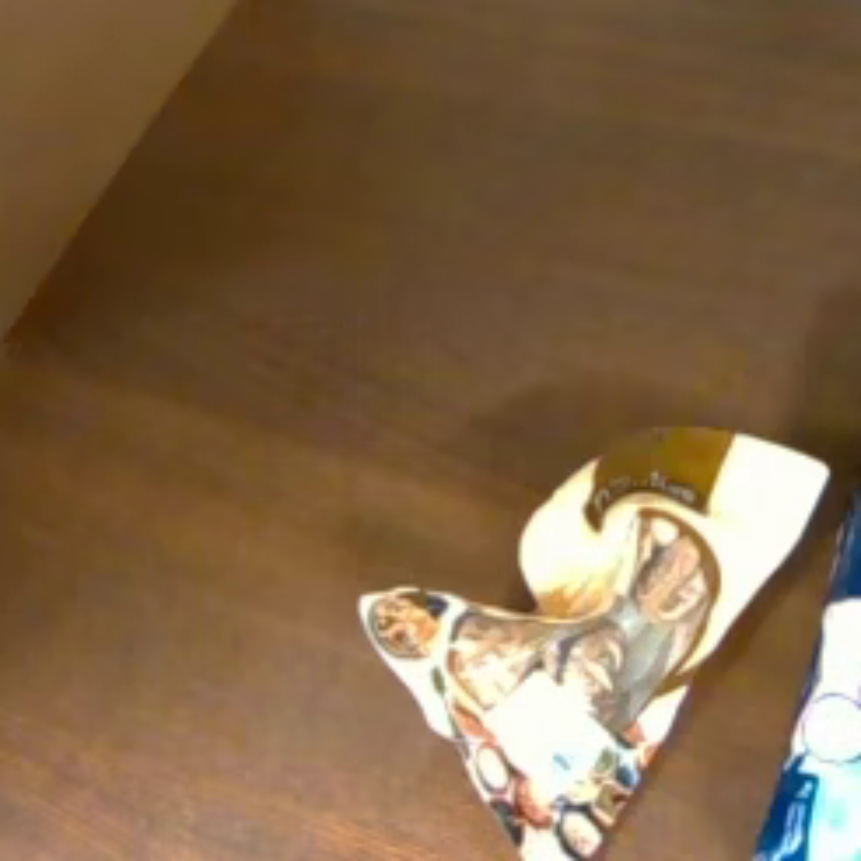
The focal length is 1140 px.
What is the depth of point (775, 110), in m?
0.718
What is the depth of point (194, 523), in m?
0.621
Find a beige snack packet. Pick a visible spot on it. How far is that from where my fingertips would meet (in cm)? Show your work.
Where the fingertips would meet: pixel (461, 678), depth: about 9.5 cm
Beige snack packet: pixel (659, 537), depth: about 52.1 cm
Forward = object depth - fingertip depth = 52.1 - 9.5 = 42.6 cm
Right of the fingertips: about 8.7 cm
Down from the fingertips: about 8.6 cm
Total distance = sqrt(forward^2 + right^2 + down^2) = sqrt(42.6^2 + 8.7^2 + 8.6^2) = 44.3 cm
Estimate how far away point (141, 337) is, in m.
0.703
